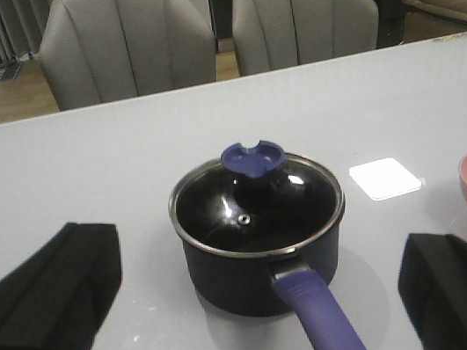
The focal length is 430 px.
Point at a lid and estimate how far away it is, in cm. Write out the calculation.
Location: (262, 200)
Opposite edges: (170, 211), (340, 188)
Size in the image = √((340 − 170)² + (211 − 188)²) = 172 px
Physical size ≈ 16.8 cm
Depth = focal length × physical size / size in the image = 430 × 16.8 / 172 = 42.0 cm
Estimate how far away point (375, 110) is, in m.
0.753
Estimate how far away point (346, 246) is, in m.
0.479
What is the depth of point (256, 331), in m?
0.395
